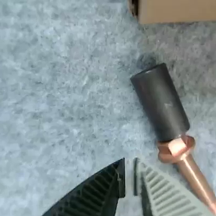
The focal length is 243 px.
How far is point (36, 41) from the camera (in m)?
0.121
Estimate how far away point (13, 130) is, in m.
0.133
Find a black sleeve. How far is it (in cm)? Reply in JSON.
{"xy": [161, 103], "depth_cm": 11.4}
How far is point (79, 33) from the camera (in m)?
0.120
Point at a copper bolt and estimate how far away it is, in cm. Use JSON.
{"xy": [193, 175], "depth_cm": 12.9}
